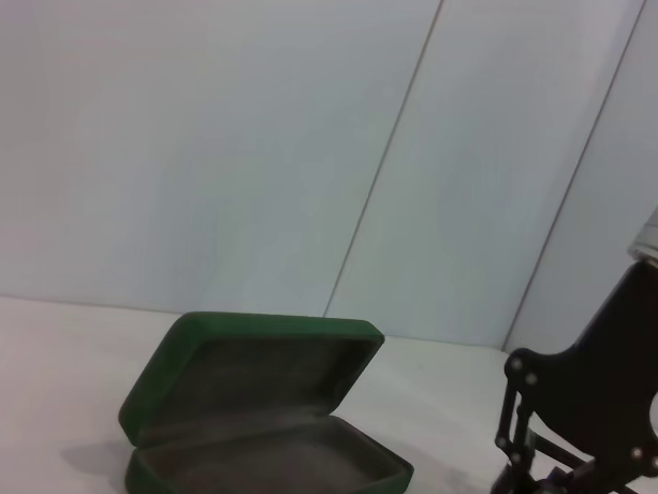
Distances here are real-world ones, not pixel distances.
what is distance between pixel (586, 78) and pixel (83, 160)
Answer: Estimated: 65.5 cm.
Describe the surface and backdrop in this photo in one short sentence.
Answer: A plain white surface stands in front of a pale wall with dark seams between its panels.
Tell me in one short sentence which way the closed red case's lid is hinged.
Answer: The case is green rather than red, and it is open, with its lid hinged at the back.
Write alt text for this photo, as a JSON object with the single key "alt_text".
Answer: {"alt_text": "An open, empty green case on a white surface, with part of a black gripper at the right edge and a pale panelled wall behind."}
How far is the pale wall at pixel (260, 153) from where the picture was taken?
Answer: The camera is 54.5 cm from the pale wall at pixel (260, 153).
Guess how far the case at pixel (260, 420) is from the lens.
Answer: It's about 35.1 cm away.
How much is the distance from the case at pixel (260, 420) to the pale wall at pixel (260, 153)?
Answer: I'd say 26.0 cm.
